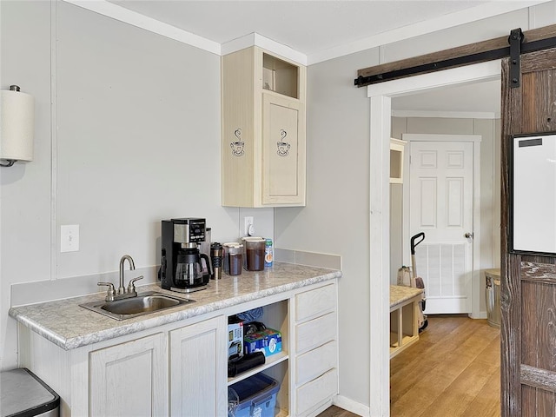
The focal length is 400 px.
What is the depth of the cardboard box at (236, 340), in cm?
224.6
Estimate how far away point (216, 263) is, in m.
2.486
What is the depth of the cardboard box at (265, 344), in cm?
237.9
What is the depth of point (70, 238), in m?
1.996
